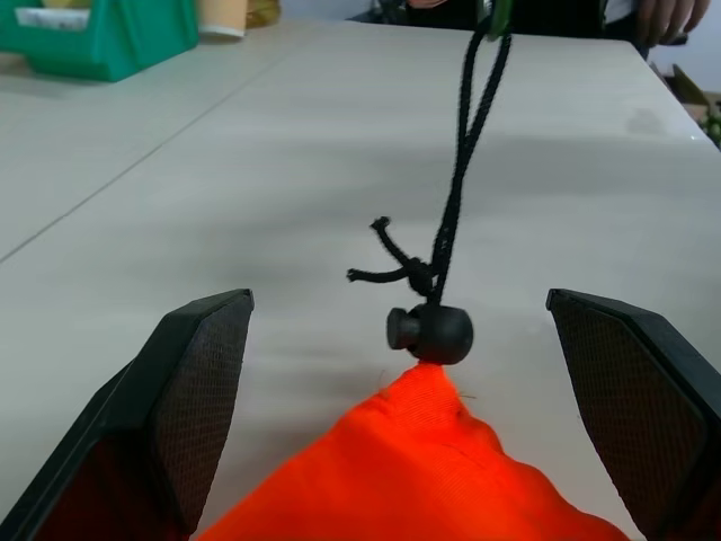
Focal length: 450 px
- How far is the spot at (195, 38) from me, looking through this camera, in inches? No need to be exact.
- About 20 in.
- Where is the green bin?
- The green bin is on the white table, at the far left.
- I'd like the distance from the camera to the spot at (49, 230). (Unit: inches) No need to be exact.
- About 9 in.
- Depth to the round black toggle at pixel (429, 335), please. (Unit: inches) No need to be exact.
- About 4 in.
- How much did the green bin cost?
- Can't tell from the photo.
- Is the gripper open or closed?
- It is open.
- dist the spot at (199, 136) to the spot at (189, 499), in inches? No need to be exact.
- About 12 in.
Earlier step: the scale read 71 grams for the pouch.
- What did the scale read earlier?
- The scale read 71 grams.
